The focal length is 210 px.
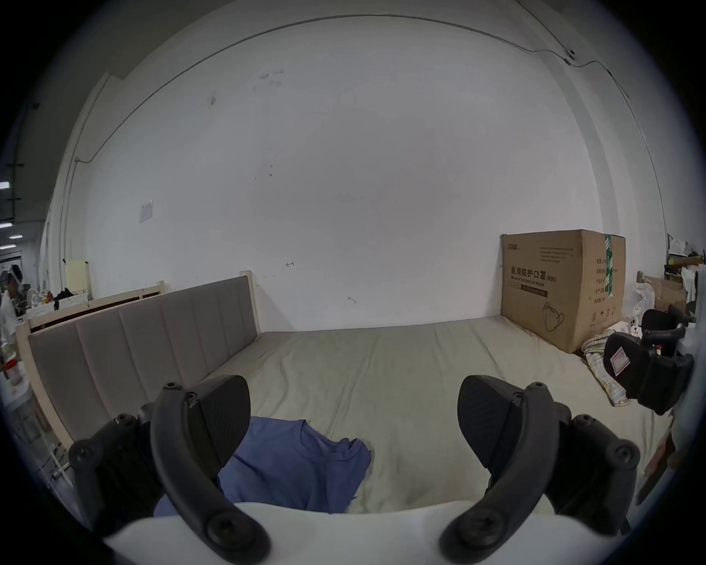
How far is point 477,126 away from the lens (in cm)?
90.3

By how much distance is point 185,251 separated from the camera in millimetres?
1163

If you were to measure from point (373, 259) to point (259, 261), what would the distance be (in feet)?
2.139

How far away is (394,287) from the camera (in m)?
1.118

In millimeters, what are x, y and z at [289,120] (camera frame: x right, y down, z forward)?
(-395, -1007, 995)

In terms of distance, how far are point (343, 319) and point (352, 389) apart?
58.0cm

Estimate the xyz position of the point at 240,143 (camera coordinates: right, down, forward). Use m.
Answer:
(-0.731, -0.910, 1.031)

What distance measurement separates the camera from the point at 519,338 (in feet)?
2.463

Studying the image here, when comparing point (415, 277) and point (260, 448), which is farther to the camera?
point (415, 277)

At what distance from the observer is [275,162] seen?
41.24 inches

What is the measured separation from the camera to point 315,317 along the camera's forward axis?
1.172 m

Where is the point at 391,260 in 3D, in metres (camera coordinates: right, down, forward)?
(0.203, -0.122, 1.097)

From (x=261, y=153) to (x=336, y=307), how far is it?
104.6 cm

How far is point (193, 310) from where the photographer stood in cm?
65.2

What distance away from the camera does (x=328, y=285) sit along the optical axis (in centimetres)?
114.0

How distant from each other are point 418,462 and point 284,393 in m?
0.449

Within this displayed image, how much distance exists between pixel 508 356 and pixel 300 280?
1.076 m

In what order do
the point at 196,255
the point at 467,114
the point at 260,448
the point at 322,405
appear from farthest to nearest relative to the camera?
the point at 196,255 > the point at 467,114 > the point at 322,405 > the point at 260,448

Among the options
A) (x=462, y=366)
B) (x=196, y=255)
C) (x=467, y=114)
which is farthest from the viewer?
(x=196, y=255)

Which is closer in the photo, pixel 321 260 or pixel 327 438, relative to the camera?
pixel 327 438

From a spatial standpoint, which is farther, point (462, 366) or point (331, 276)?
point (331, 276)

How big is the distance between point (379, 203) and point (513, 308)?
96.8 cm

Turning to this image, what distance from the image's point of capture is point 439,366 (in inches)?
26.39
